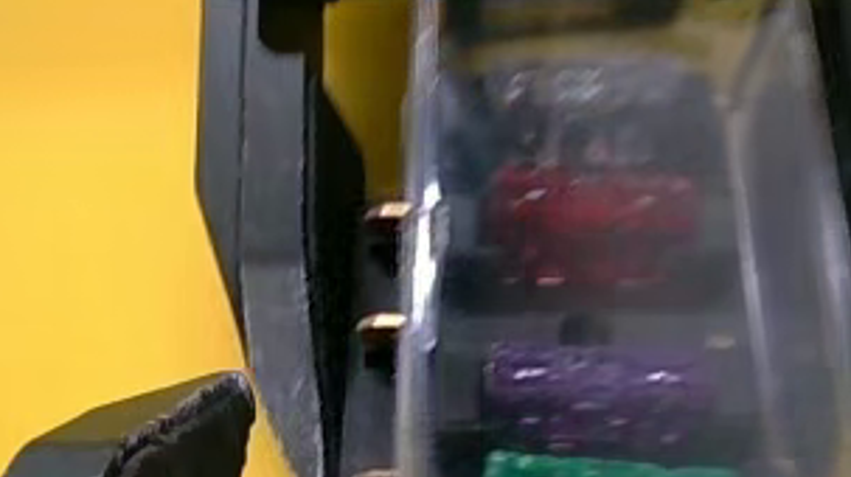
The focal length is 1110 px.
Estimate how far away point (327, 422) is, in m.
0.119
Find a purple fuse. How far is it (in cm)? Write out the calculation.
Pixel: (560, 399)
Endpoints: (483, 396), (713, 404)
Apparent size = √((713 − 483)² + (404 − 396)²) = 230 px
True size ≈ 2.1 cm
Distance from the camera = focal length × true size ÷ apparent size = 1110 × 2.1 ÷ 230 = 10.1 cm
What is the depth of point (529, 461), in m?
0.096
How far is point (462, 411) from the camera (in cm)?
10.0
